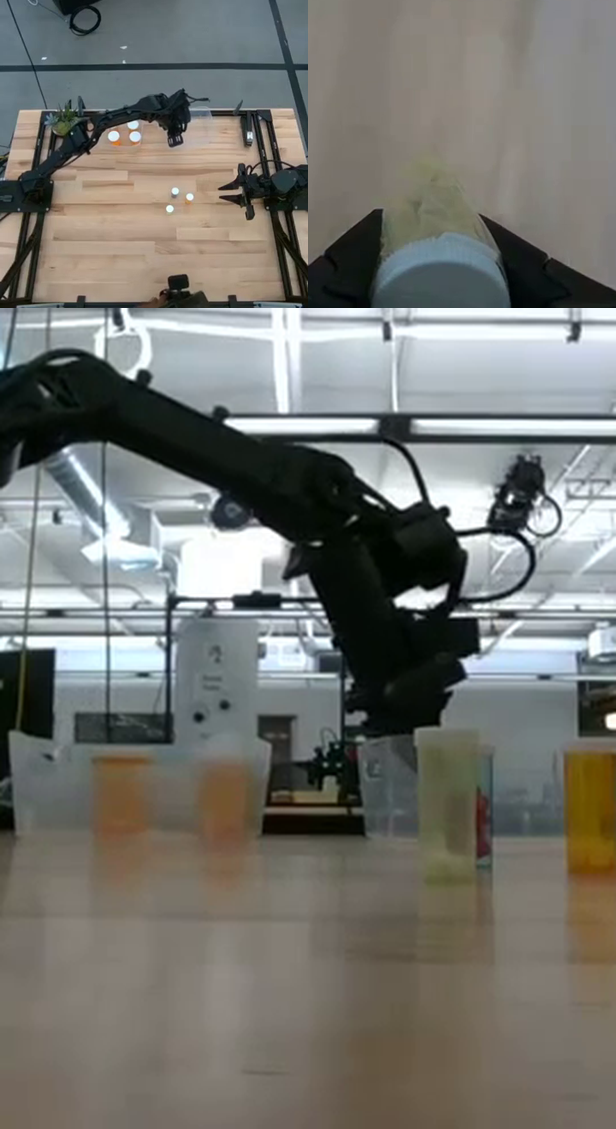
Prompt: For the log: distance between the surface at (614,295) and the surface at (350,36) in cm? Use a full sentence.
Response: distance from the surface at (614,295) to the surface at (350,36) is roughly 14.3 cm

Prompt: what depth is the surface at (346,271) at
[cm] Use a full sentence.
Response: The surface at (346,271) lies at roughly 6.4 cm from the camera.

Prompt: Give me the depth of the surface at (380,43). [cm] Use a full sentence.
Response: Looking through the camera, the surface at (380,43) is about 15.9 cm away.

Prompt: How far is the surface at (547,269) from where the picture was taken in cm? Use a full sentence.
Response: Along the camera's viewing axis, the surface at (547,269) is 7.2 cm out.

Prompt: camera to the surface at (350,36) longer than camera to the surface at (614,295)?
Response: Yes

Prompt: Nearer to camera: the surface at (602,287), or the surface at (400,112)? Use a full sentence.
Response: Of the surface at (602,287) and the surface at (400,112), the one in front from the camera's view is the surface at (602,287).

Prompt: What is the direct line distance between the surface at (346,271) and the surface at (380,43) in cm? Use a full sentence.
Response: Between the surface at (346,271) and the surface at (380,43), the distance is 12.0 cm.

